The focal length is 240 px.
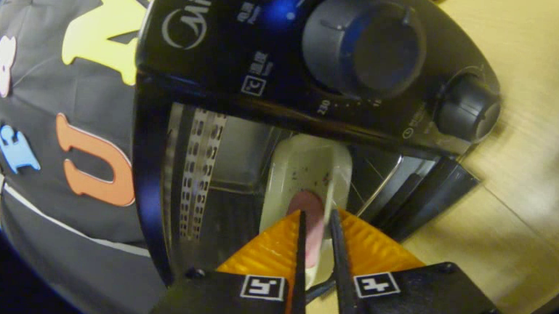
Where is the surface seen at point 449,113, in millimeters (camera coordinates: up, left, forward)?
(19, -75, 81)

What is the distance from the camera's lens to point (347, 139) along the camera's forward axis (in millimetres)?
87

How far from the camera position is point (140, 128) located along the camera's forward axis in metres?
0.070

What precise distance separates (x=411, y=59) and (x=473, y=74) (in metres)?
0.064

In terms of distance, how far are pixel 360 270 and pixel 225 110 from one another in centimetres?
8.6

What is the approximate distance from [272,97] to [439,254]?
190 millimetres

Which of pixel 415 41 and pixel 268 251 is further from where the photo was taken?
pixel 268 251

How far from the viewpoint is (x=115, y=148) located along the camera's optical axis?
20.03 inches

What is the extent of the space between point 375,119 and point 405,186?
0.100 metres

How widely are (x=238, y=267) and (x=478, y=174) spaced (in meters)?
0.171

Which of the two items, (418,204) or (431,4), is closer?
(431,4)

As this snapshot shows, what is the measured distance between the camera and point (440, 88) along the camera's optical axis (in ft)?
0.254

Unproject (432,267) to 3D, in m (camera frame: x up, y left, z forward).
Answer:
(-0.052, -0.055, 0.065)

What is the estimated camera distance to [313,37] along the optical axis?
55 mm

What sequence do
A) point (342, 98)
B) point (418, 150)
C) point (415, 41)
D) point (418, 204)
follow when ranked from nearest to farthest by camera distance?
1. point (415, 41)
2. point (342, 98)
3. point (418, 150)
4. point (418, 204)

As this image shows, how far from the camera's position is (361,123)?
0.081 m

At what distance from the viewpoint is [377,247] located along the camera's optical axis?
0.317ft

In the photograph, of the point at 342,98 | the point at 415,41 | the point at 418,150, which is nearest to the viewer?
the point at 415,41

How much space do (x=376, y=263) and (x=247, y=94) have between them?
91 millimetres

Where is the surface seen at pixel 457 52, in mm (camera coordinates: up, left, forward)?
(49, -76, 68)

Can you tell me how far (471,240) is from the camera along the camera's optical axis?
0.119 meters

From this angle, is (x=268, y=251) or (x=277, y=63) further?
(x=268, y=251)

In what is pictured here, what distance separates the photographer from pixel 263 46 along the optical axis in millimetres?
58
